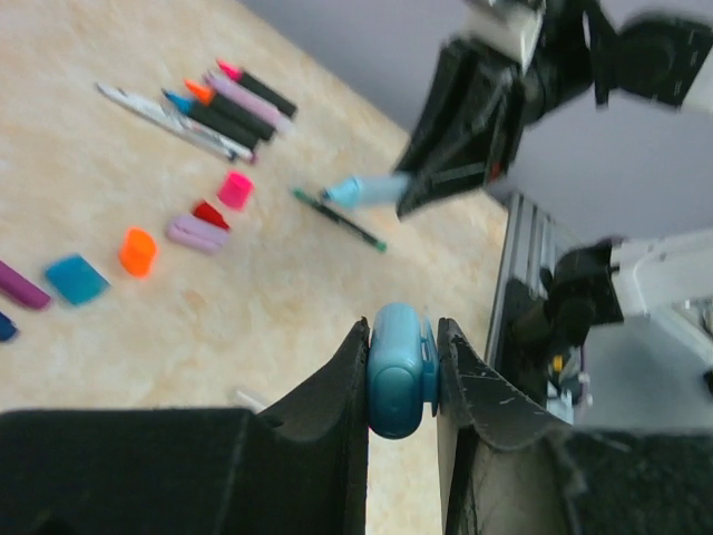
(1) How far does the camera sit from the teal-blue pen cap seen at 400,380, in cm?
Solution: About 11.2 centimetres.
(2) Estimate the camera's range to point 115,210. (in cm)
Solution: About 40.3 centimetres.
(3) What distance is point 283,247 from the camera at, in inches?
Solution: About 18.4 inches.
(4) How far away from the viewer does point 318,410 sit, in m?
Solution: About 0.081 metres.
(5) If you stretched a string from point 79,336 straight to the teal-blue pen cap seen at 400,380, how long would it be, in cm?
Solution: About 29.9 centimetres.
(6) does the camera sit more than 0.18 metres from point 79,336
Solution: Yes.
